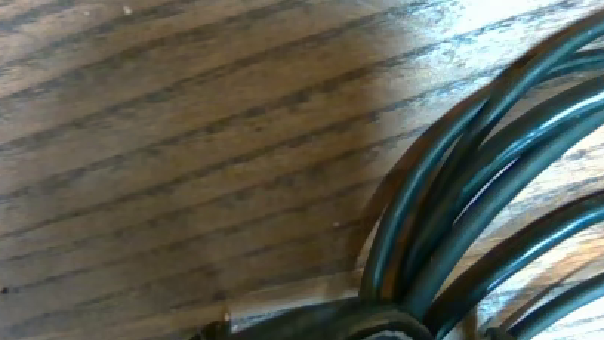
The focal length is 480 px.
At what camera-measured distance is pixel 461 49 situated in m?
0.080

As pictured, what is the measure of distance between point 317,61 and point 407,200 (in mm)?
29

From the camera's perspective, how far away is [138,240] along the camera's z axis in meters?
0.092

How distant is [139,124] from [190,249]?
24mm

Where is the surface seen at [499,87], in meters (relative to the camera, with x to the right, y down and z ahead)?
(0.035, -0.014, 0.081)

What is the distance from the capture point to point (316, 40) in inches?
3.20

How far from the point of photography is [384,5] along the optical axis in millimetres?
79

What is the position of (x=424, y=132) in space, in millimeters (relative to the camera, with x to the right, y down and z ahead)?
(22, -7, 85)

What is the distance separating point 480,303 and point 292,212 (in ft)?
0.140

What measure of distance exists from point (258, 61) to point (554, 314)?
7.6 cm

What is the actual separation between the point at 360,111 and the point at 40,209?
5.9 centimetres

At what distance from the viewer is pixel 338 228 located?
9.0 centimetres

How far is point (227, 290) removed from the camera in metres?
0.095

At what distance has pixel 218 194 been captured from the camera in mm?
89

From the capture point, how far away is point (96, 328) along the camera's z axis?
3.85 inches

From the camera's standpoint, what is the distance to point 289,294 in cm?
9.5

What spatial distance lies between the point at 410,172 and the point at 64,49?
61mm

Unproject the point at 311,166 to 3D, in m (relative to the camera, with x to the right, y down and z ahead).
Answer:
(0.002, -0.001, 0.087)
